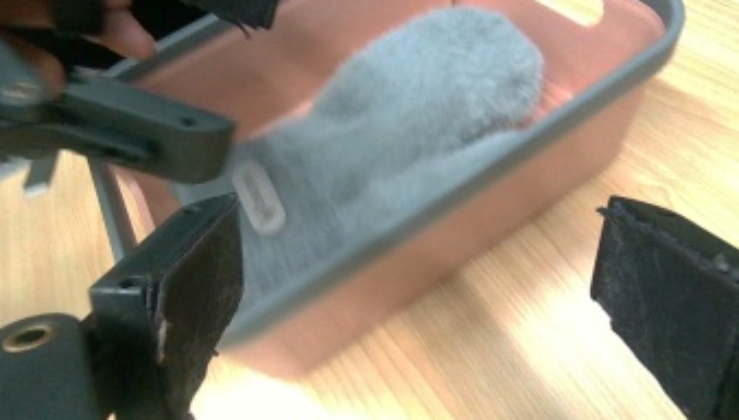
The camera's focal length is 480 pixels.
Please report the distance between the lens and the point at (237, 276). I need it in mm. Just the number.
96

Ranking the point at (226, 379) and the point at (5, 252) by distance from the camera, which comes out farther?
point at (5, 252)

Is the point at (700, 189) less than 200 mm away from where the picture was taken?
No.

